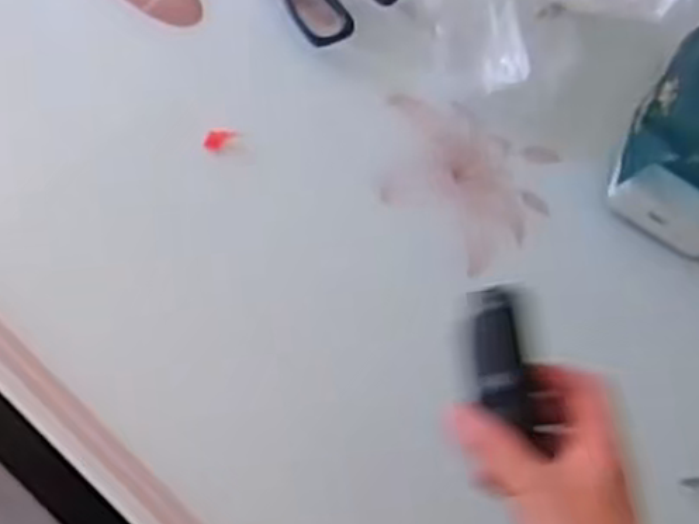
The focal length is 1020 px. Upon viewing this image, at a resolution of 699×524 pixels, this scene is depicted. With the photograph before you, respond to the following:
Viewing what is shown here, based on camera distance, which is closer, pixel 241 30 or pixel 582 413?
pixel 582 413

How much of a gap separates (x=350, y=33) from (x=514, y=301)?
29.2 centimetres

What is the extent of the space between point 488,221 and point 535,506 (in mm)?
299

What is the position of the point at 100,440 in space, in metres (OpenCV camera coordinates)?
(-0.164, 0.118, 0.662)

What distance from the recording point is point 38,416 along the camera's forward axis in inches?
25.68

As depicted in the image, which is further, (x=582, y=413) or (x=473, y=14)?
(x=473, y=14)

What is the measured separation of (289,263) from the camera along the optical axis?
0.811m

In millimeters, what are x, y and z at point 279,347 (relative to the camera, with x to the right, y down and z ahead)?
(-58, 69, 826)

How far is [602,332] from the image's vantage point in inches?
33.93

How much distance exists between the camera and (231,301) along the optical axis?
0.833 meters

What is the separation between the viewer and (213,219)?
818 mm

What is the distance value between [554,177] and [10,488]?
80.6 cm

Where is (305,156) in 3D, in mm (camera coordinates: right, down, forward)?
(-35, -81, 790)

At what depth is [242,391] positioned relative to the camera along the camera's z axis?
83.8cm

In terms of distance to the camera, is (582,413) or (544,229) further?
(544,229)

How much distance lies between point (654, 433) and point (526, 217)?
0.674 feet

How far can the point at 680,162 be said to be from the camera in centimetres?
77.4

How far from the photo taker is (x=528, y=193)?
0.817m

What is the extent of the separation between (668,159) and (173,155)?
0.365 meters

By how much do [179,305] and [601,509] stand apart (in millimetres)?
432

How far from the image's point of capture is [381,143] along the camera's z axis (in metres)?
0.781
